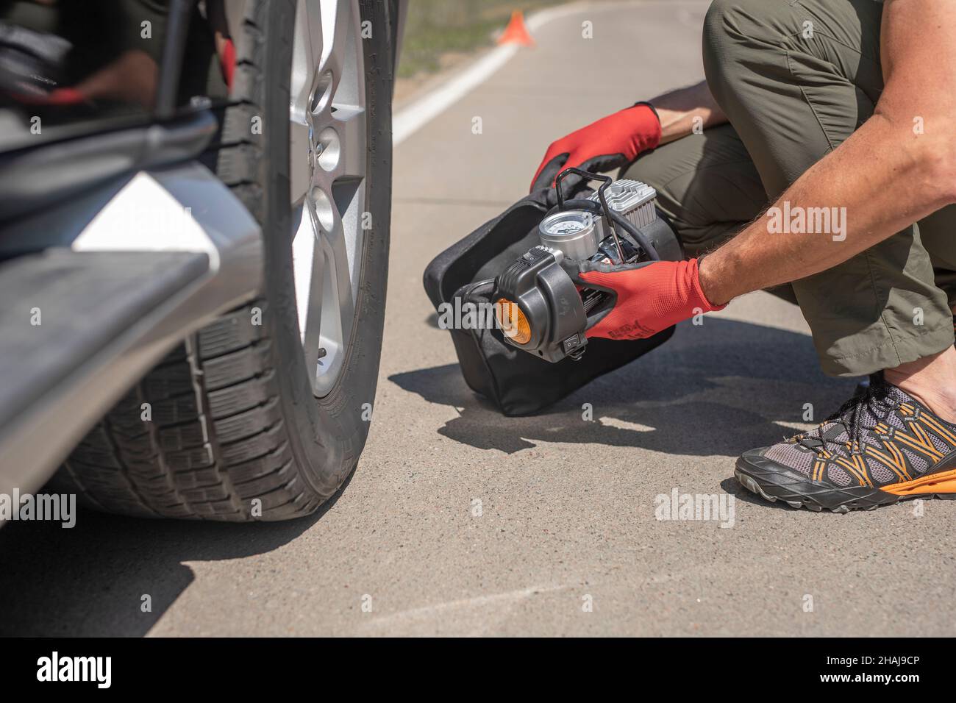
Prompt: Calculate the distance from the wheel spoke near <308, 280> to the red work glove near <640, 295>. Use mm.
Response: 347 millimetres

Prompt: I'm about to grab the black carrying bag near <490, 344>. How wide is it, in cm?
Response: 25.3 centimetres

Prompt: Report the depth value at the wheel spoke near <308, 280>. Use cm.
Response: 139.1 centimetres

